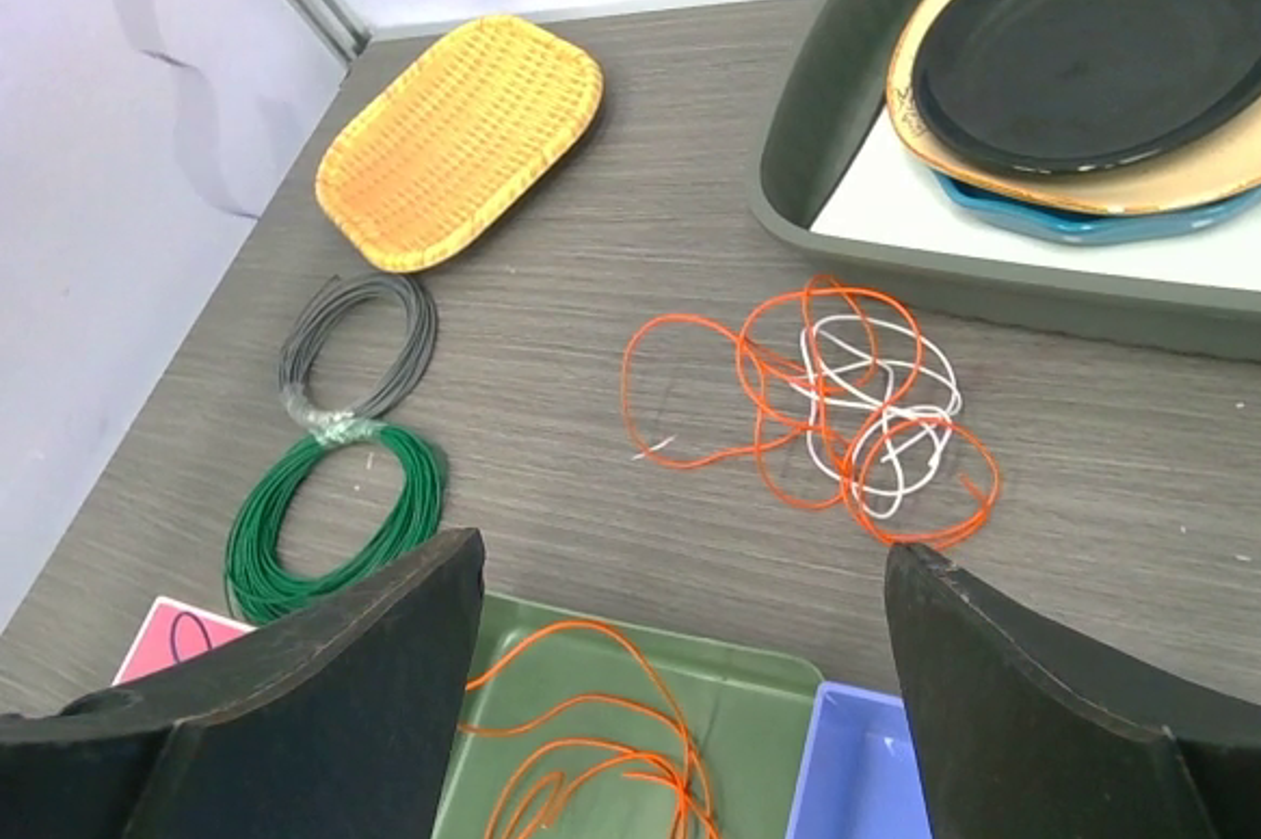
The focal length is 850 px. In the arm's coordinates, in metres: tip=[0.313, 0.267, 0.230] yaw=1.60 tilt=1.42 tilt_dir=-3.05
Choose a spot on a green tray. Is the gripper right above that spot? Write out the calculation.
Green tray: at (747, 697)
Going straight down, the gripper lands at: (899, 775)
Gap right in the picture ≈ -0.059 m
Gap up in the picture ≈ 0.036 m
Picture right, in the arm's axes = (cos(yaw), sin(yaw)) = (cos(1.60), sin(1.60)) = (-0.029, 1.000)
Picture up, in the arm's axes = (-sin(yaw), cos(yaw)) = (-1.000, -0.029)
Move = gap right × picture right + gap up × picture up = -0.059 × (-0.029, 1.000) + 0.036 × (-1.000, -0.029) = (-0.034, -0.060) m
New position = tip + move = (0.313, 0.267) + (-0.034, -0.060) = (0.279, 0.207) m
Length of the move = √((-0.034)² + (-0.060)²) = 0.069 m
Lined up (within 0.02 m)? 0.069 ≥ 0.02, so no
